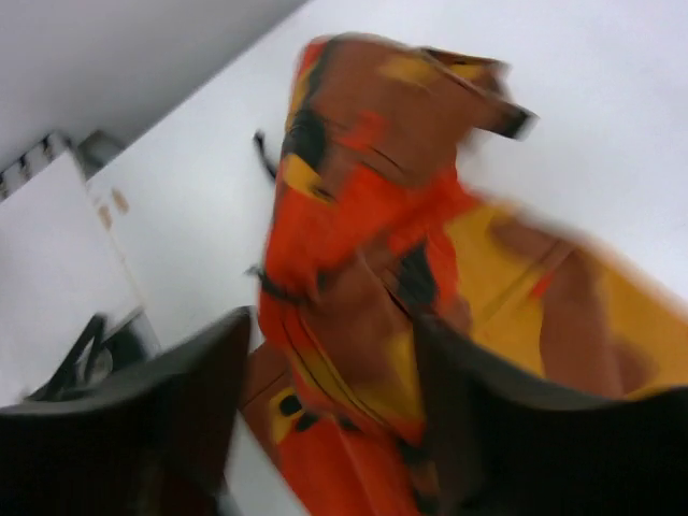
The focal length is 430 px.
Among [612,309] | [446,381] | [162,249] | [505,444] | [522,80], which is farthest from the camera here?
[162,249]

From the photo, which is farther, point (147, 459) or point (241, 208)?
point (241, 208)

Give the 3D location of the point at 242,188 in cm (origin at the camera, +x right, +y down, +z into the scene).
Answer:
(-8.5, -5.9, 34.7)

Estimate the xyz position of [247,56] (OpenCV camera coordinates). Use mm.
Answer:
(-91, -189, 389)

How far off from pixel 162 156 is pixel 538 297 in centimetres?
32.8

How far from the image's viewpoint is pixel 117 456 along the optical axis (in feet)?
0.21

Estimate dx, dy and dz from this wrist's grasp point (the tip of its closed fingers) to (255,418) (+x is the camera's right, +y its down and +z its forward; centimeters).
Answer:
(-5.4, 8.3, 12.5)

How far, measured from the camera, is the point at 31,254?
0.38 metres

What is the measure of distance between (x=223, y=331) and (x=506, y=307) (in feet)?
0.56

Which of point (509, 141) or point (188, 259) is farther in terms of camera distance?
point (188, 259)

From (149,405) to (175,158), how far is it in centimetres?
34.2

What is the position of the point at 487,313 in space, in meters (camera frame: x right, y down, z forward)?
(0.078, 0.029, 0.235)

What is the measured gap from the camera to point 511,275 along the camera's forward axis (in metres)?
0.24

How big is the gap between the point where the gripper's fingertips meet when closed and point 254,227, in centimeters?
20.0

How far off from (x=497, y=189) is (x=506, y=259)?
0.06m

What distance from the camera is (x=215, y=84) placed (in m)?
0.39

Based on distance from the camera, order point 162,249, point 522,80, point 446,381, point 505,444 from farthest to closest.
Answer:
point 162,249 > point 522,80 > point 446,381 > point 505,444

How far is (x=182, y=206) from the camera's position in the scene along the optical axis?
357mm

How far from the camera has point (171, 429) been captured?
8.4cm

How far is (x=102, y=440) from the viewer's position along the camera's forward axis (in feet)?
0.20

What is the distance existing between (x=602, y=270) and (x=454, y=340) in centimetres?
18.5

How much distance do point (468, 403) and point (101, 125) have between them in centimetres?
45.9

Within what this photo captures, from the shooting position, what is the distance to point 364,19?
365 millimetres

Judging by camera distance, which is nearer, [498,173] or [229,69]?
[498,173]

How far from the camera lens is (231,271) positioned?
0.33m

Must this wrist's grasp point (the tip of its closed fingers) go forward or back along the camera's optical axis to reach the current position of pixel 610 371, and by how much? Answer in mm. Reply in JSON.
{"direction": "forward", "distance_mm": 74}

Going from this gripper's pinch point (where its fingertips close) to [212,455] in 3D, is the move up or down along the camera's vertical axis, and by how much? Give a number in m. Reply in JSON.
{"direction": "down", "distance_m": 0.030}
